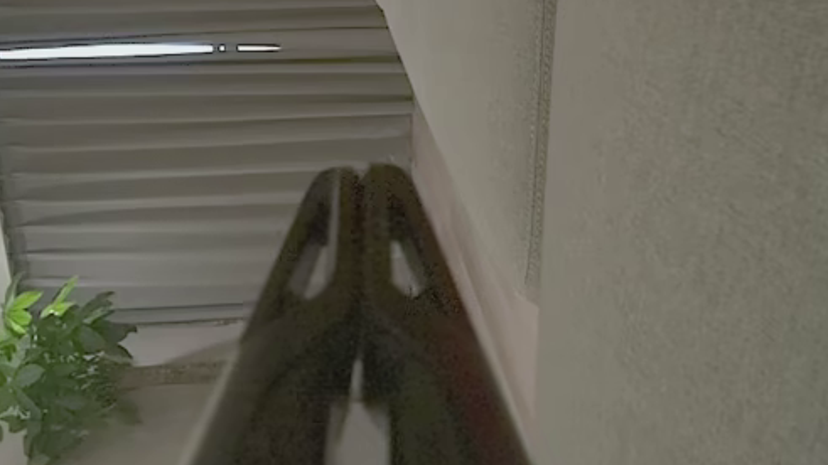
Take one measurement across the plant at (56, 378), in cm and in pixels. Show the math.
Actual size ≈ 63.6 cm
Endpoints: (2, 312), (98, 429)
Size in pixels = √((98 - 2)² + (429 - 312)²) = 151 px
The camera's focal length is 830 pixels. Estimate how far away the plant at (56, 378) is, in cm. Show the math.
Depth = focal length × actual size / size in pixels = 830 × 63.6 / 151 = 349.6 cm
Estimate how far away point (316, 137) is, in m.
3.99
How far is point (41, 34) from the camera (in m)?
3.76
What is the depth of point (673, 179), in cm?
25.3
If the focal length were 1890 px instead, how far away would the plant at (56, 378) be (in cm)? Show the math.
Depth = focal length × actual size / size in pixels = 1890 × 63.6 / 151 = 796.1 cm
